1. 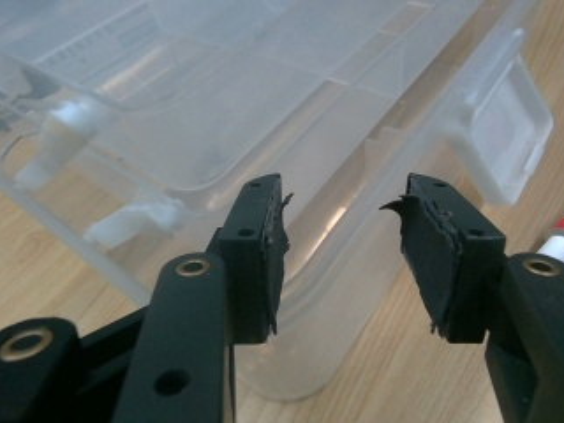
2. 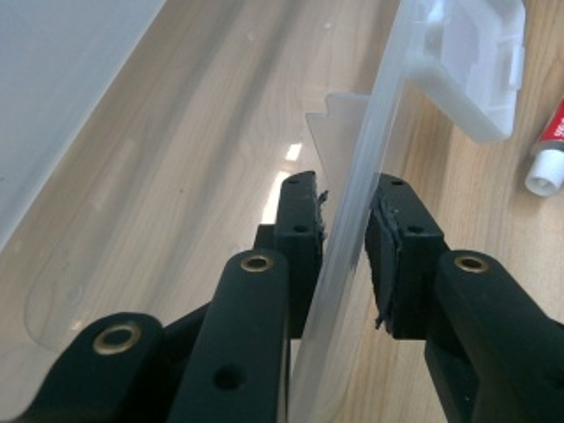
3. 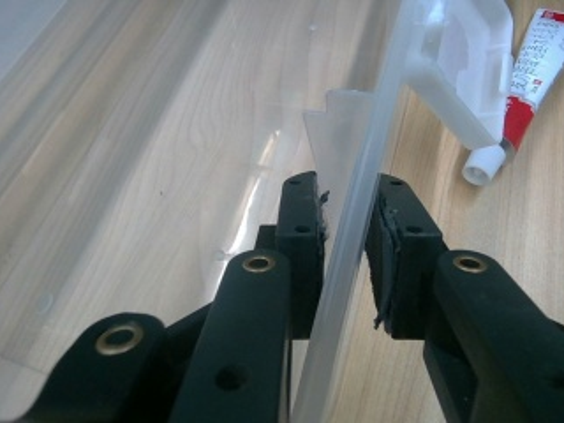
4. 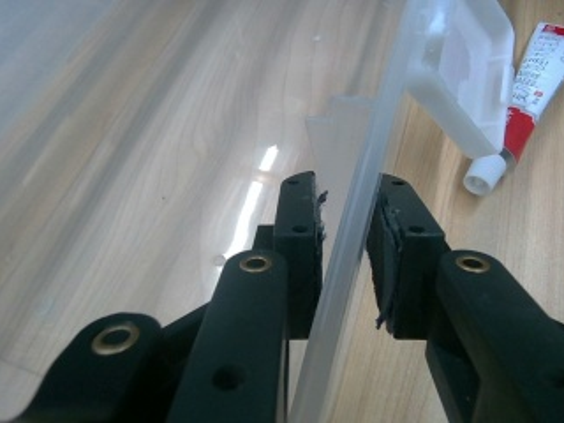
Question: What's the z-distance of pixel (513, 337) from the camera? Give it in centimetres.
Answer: 5.4 cm.

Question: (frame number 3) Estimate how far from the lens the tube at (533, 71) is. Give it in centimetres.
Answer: 18.5 cm.

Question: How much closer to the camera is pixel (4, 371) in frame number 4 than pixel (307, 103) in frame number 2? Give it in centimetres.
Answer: 4.3 cm.

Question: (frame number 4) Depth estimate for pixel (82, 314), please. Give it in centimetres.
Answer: 19.0 cm.

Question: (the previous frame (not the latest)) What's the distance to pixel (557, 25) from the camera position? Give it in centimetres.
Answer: 20.3 cm.

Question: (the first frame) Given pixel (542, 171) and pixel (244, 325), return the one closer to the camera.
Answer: Pixel (244, 325).

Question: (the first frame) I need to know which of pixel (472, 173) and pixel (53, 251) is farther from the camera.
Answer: Pixel (53, 251).

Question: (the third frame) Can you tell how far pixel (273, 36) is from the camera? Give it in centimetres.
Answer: 25.6 cm.

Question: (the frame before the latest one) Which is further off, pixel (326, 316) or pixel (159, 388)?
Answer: Pixel (326, 316).

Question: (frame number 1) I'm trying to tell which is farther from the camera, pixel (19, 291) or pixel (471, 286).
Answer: Pixel (19, 291).

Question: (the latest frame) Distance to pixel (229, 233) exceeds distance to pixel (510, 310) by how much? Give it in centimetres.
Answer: 13.7 cm.

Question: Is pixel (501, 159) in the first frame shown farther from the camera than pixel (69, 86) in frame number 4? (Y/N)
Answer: N.

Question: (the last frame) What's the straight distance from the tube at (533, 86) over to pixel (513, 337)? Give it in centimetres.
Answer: 18.2 cm.

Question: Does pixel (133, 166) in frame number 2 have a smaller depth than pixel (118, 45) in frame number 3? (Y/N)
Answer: Y.

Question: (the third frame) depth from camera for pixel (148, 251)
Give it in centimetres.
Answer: 20.0 cm.

